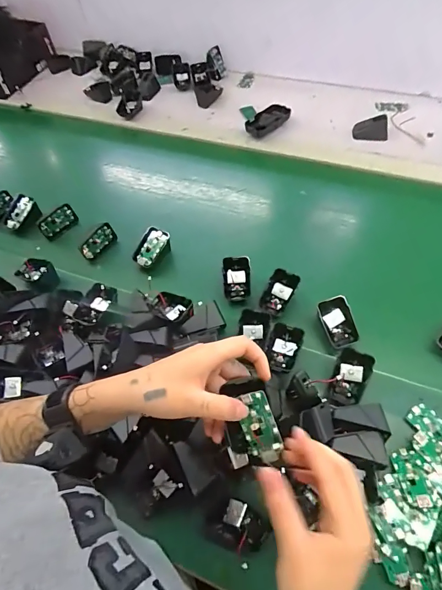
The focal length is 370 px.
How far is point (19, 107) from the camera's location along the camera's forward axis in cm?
94.4

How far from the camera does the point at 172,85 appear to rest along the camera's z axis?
938 mm

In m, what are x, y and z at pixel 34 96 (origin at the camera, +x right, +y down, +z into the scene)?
(-0.497, -0.528, 0.980)

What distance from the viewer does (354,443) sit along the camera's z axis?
16.66 inches

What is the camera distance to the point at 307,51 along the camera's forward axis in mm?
1072

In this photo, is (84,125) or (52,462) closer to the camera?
(52,462)

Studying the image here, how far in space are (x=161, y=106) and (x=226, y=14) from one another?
0.306 metres

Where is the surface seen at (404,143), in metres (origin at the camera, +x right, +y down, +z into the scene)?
(0.381, -0.314, 0.764)

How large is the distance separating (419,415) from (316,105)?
0.724 metres

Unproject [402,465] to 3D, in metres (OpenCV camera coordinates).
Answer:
(0.213, 0.200, 0.433)

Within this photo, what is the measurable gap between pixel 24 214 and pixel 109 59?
59.6cm

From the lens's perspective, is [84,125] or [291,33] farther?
[291,33]

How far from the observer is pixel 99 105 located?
931mm

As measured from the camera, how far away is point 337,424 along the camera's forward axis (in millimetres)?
437

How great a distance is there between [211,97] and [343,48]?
497mm

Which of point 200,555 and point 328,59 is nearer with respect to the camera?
point 200,555

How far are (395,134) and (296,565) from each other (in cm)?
80.6

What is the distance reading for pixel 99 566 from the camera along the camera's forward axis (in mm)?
264

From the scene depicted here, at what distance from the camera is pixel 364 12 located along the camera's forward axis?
98.0 cm

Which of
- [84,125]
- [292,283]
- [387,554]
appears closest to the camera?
[387,554]

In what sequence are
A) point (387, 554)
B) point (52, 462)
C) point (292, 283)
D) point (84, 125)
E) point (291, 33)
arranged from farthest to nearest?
point (291, 33) → point (84, 125) → point (292, 283) → point (387, 554) → point (52, 462)

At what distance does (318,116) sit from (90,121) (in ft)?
1.788

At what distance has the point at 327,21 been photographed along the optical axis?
100.0cm
